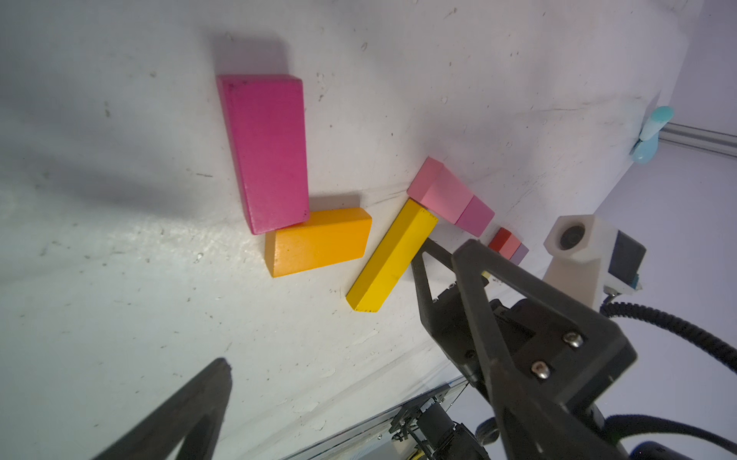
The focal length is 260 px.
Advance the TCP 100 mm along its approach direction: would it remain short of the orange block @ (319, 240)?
No.

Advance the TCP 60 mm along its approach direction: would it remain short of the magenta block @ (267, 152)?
No.

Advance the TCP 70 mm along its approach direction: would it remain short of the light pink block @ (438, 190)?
Yes.

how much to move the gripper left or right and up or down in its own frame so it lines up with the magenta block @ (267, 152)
Left: 38 mm and up: 66 mm.

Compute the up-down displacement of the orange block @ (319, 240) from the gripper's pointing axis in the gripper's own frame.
Up: 17 mm.

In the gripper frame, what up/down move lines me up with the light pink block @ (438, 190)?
Up: 26 mm.

